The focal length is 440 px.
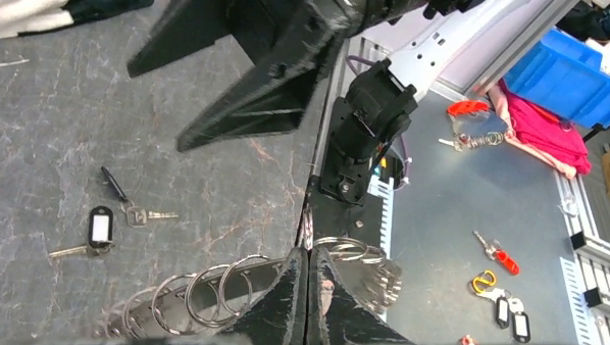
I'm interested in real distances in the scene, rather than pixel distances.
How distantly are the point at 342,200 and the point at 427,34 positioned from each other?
9.19 inches

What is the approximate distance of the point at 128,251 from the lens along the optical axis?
0.447 m

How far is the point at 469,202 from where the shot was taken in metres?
0.717

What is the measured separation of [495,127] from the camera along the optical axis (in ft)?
2.865

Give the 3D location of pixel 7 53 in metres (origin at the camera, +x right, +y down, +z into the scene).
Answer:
(-0.345, -0.137, 0.523)

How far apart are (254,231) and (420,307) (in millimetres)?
235

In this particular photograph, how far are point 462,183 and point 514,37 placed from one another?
11.70 inches

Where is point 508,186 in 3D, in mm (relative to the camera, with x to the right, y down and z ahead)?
(371, 25, 792)

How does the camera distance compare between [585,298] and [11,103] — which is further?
[585,298]

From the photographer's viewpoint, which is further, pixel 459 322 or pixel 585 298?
pixel 585 298

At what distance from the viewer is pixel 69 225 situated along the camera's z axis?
1.437ft

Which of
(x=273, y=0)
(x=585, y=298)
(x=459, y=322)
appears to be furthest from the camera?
(x=585, y=298)

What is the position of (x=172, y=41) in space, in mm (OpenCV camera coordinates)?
(-81, -80, 278)

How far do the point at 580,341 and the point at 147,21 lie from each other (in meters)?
0.799

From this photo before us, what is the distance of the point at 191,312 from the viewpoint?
0.419m

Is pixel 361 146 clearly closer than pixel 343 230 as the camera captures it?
No

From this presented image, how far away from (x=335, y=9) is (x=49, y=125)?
0.404 meters

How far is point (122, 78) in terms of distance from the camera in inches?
22.50

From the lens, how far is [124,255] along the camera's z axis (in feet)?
1.455

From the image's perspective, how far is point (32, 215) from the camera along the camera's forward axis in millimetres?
429

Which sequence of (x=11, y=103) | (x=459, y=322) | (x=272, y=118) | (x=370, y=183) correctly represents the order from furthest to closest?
(x=370, y=183)
(x=459, y=322)
(x=11, y=103)
(x=272, y=118)

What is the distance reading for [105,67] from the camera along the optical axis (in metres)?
0.570

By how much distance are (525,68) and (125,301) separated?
0.816 metres
